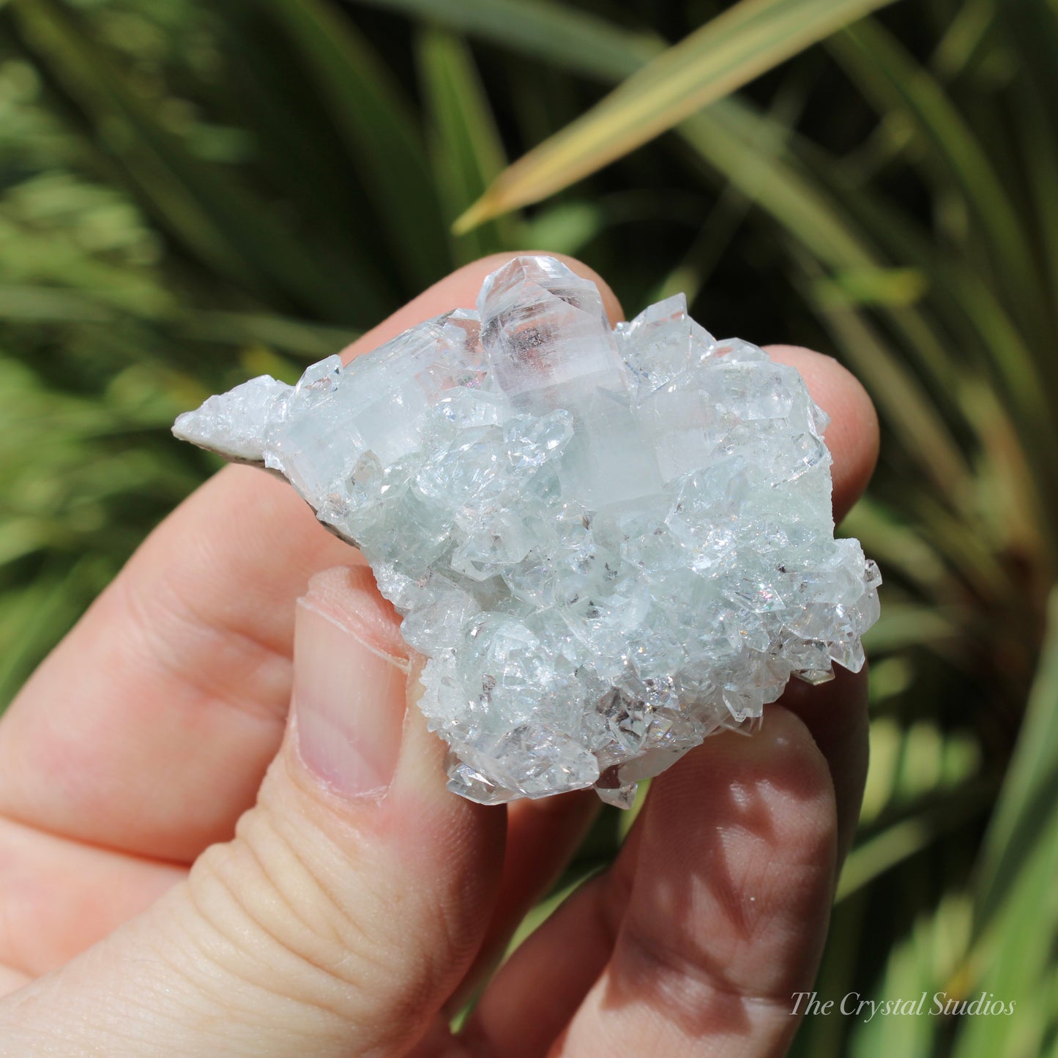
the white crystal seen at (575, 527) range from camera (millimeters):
136
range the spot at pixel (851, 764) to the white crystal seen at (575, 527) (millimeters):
57
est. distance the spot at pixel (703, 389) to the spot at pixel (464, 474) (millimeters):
25
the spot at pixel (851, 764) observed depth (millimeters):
174
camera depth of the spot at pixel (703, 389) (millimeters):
142
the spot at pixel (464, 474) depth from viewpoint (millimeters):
135
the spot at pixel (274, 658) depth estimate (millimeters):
197
